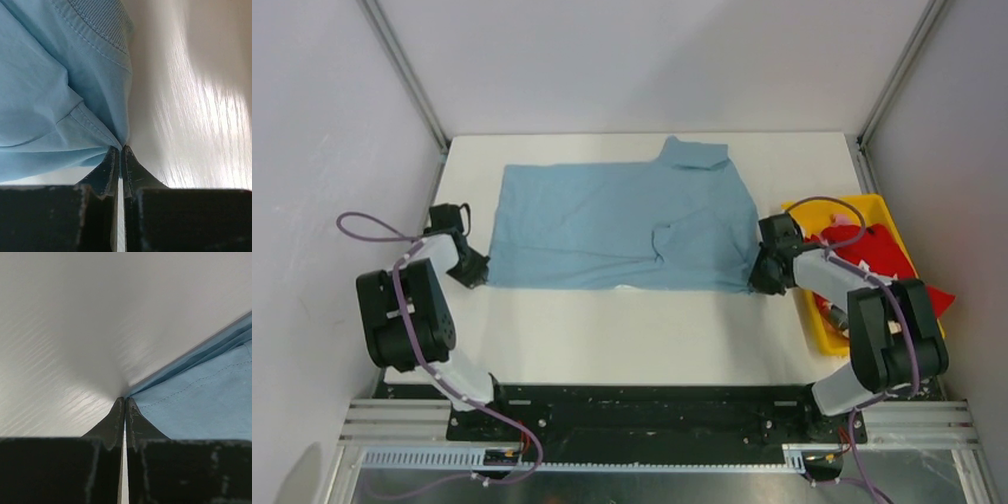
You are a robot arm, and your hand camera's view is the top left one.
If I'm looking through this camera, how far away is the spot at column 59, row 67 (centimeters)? 13.0
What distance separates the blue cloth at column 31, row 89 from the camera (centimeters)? 13.8
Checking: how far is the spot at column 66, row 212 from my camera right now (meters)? 0.032
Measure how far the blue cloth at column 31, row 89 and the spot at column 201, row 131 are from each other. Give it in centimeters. 12.2
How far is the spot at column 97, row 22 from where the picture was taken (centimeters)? 11.8
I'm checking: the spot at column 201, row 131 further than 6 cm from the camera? yes
